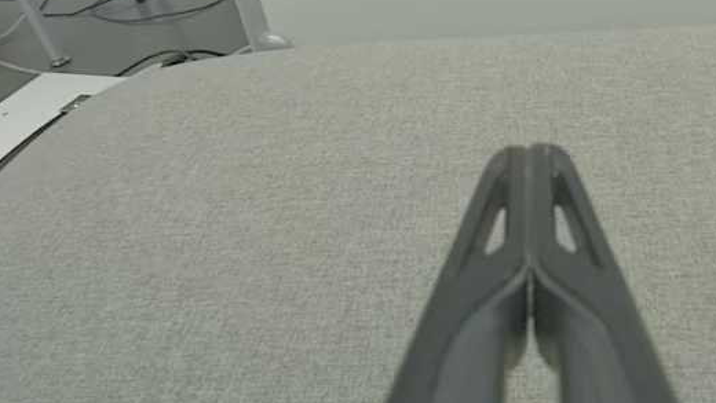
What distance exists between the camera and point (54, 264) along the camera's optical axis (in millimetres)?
367

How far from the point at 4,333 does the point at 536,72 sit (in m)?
0.300

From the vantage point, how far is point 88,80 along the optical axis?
96.4 cm

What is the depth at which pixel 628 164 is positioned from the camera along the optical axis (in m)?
0.311

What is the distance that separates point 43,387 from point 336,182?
14.8cm

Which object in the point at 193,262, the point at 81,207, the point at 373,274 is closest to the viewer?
the point at 373,274

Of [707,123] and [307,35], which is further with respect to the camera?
[307,35]

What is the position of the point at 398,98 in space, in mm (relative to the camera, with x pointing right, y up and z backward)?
(25, 63, -406)

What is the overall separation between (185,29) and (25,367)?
1278mm

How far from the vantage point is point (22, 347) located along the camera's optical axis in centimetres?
32.7

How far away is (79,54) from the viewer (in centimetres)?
149.4

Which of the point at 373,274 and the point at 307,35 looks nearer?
the point at 373,274

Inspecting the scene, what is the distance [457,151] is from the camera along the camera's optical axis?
13.75 inches

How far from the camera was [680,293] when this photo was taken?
0.253 metres

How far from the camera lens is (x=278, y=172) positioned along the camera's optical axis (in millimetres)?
375

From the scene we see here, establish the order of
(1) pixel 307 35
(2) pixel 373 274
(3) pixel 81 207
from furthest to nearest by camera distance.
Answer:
1. (1) pixel 307 35
2. (3) pixel 81 207
3. (2) pixel 373 274

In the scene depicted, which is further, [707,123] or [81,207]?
[81,207]

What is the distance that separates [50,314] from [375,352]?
156mm

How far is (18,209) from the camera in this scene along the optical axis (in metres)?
0.420

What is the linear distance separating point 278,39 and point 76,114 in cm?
32.1

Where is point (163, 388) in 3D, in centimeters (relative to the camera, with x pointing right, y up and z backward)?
(-7.2, -7.1, -29.0)

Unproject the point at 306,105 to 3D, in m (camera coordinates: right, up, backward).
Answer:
(-0.030, 0.060, -0.426)

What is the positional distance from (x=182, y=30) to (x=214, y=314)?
1296 millimetres
